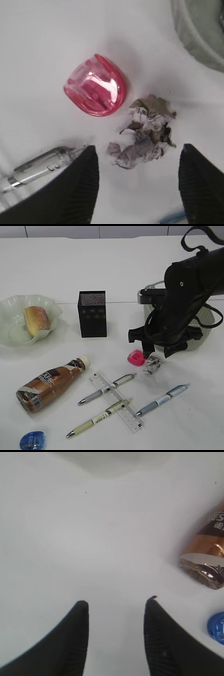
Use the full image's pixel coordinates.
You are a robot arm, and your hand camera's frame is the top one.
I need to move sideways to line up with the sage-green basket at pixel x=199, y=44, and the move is 4.6 cm right.
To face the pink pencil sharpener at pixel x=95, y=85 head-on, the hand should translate 2.8 cm left and 1.9 cm up.
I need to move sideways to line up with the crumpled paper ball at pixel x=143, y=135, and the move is 0.5 cm right.
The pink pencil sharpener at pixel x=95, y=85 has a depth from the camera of 15.9 cm.
